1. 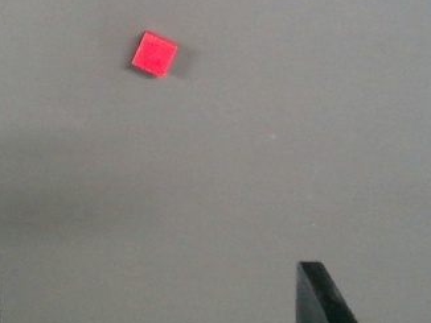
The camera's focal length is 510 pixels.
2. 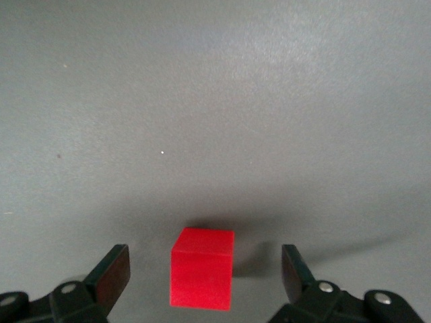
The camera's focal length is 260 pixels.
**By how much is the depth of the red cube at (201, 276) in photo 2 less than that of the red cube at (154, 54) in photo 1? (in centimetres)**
39.2 centimeters

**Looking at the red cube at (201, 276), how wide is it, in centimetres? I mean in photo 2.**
3.4 centimeters

